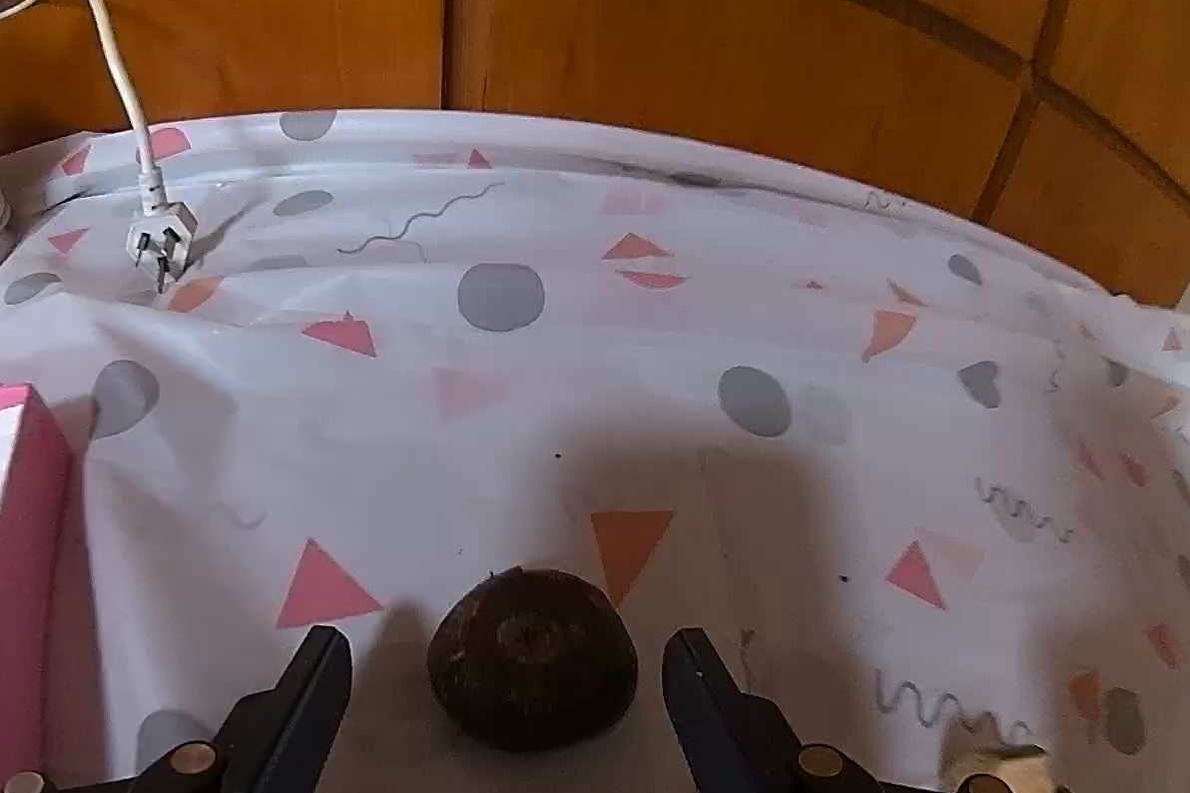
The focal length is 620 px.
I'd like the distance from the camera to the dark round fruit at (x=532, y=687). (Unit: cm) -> 11.9 centimetres
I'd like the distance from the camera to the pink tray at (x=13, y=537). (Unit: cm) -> 11.7 centimetres
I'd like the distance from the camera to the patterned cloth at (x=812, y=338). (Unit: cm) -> 22.8 centimetres
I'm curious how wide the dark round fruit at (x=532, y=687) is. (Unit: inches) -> 1.7 inches
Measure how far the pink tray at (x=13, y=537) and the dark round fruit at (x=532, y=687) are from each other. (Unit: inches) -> 5.2 inches
